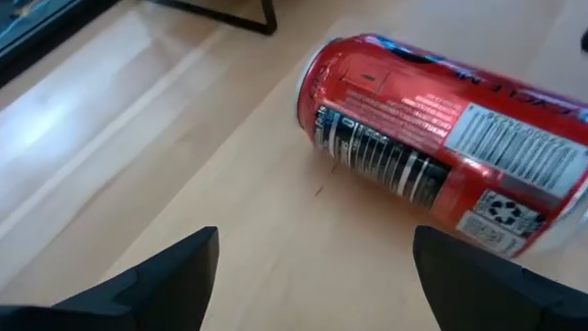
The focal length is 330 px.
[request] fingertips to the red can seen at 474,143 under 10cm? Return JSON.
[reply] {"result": true}
